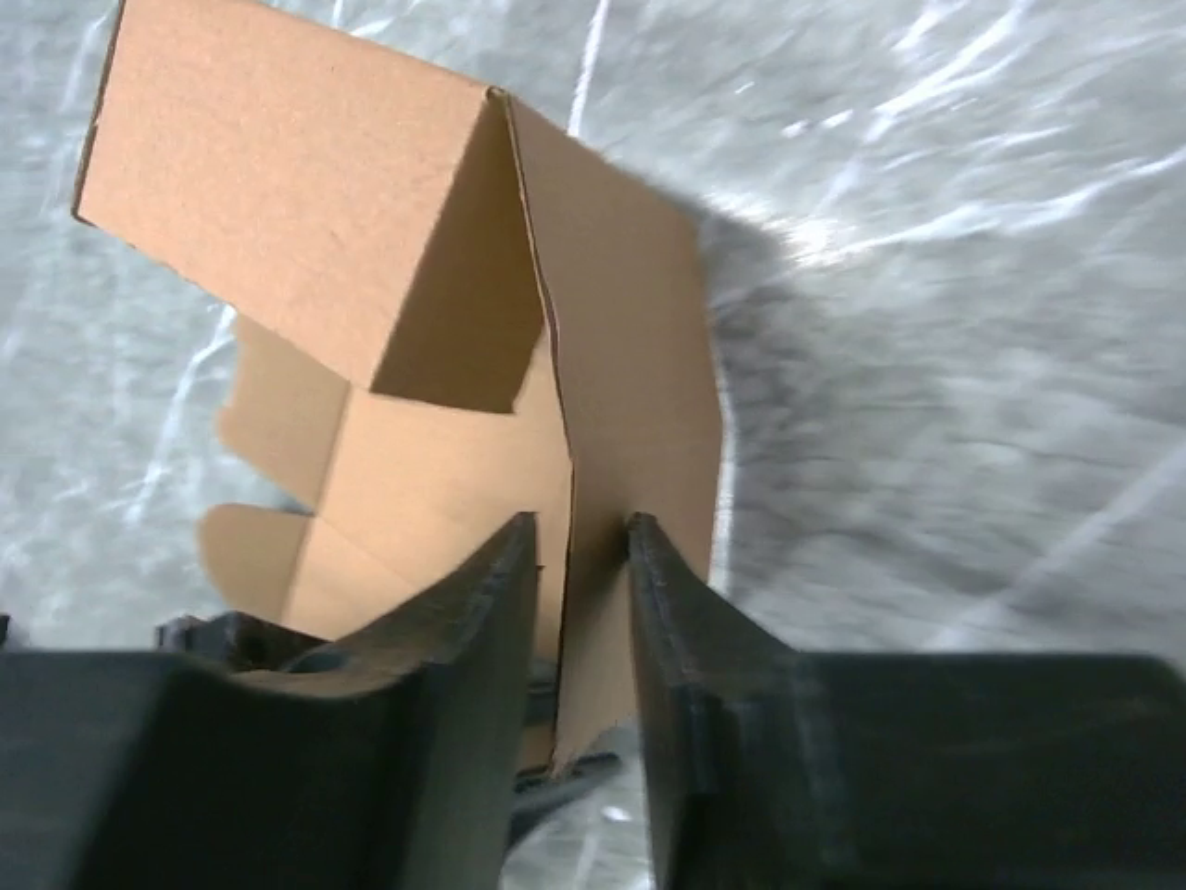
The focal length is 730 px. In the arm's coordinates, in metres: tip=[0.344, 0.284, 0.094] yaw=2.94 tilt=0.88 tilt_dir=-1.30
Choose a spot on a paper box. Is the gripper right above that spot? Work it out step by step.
Paper box: pixel (467, 301)
Where the gripper would land: (723, 473)
Offset right in the image ≈ -0.021 m
Offset up in the image ≈ 0.047 m
Image right, in the arm's axes = (cos(yaw), sin(yaw)) = (cos(2.94), sin(2.94)) = (-0.980, 0.200)
Image up, in the arm's axes = (-sin(yaw), cos(yaw)) = (-0.200, -0.980)
Move = offset right * image right + offset up * image up = -0.021 * (-0.980, 0.200) + 0.047 * (-0.200, -0.980) = (0.011, -0.050) m
Target = tip + move = (0.344, 0.284) + (0.011, -0.050) = (0.355, 0.234) m
Length of the move = sqrt(0.011^2 + (-0.050)^2) = 0.051 m
Lined up (within 0.02 m)? 0.051 >= 0.02, so no
